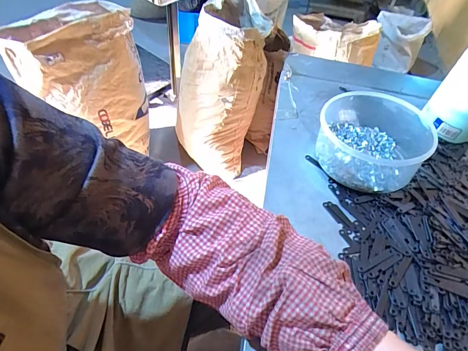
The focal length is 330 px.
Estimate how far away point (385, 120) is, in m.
0.439
